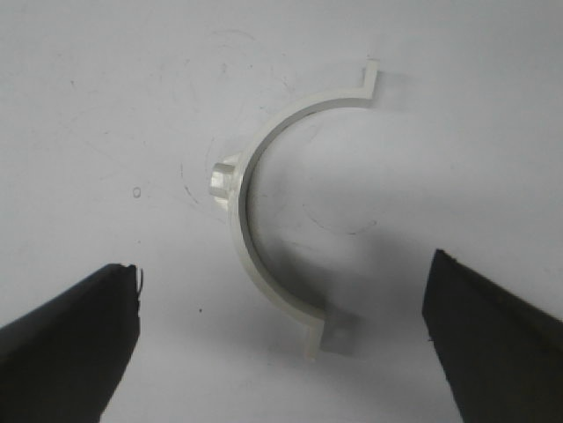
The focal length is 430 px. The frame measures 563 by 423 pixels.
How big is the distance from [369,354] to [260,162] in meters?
0.116

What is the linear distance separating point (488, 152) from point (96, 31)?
22.6 centimetres

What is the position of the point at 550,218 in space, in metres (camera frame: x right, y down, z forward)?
(0.136, 0.014, 0.220)

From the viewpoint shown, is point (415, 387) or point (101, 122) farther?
point (101, 122)

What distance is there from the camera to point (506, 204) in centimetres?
22.3

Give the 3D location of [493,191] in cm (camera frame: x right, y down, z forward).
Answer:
(10.9, 0.0, 22.4)

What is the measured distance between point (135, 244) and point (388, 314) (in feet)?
0.466

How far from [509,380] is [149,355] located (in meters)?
0.205

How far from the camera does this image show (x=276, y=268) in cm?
23.3

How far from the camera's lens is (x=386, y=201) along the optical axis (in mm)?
229

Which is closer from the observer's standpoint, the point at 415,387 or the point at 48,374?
the point at 48,374

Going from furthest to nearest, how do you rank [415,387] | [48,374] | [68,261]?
[68,261] → [415,387] → [48,374]

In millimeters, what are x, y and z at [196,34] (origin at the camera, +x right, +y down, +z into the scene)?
(-48, -88, 244)

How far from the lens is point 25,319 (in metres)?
0.075

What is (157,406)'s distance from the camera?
0.774 ft

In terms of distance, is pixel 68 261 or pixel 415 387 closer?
pixel 415 387

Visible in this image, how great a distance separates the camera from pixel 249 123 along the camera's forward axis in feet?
0.779

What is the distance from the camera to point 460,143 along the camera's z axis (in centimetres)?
22.7

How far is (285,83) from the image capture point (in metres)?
0.237

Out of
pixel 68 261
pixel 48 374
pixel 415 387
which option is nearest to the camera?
pixel 48 374

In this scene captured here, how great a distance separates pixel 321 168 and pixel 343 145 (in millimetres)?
17

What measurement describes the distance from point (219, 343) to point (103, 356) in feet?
0.504

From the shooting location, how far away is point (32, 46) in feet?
0.830
